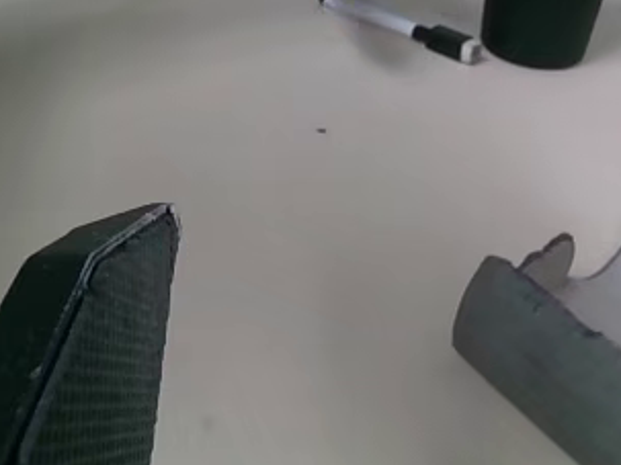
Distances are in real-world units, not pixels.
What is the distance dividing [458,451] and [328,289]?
75 millimetres

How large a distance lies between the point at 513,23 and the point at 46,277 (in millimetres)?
388

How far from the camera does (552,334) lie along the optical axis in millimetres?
229

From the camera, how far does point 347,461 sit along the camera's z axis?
8.91 inches

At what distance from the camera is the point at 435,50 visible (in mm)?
442

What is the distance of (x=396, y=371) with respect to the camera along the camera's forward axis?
254 millimetres

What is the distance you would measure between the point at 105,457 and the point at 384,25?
0.42 metres

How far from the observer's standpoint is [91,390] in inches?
2.85

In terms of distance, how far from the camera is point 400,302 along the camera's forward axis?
0.28 meters

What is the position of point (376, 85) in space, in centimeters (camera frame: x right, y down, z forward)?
(3.4, -7.6, 40.7)

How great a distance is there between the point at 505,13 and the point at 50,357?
395 millimetres

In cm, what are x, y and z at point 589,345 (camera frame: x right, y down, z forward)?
(7.7, 3.1, 22.1)

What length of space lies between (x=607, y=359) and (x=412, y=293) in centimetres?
8.0

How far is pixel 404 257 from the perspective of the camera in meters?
0.30

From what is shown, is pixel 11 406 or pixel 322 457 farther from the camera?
pixel 322 457

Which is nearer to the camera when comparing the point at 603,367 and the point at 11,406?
the point at 11,406

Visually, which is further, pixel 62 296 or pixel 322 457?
pixel 322 457

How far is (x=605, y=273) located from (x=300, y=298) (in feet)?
0.38

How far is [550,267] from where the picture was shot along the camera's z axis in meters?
0.28

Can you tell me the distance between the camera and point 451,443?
23.3 centimetres

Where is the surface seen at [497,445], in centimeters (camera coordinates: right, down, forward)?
(5.4, 6.1, 23.4)
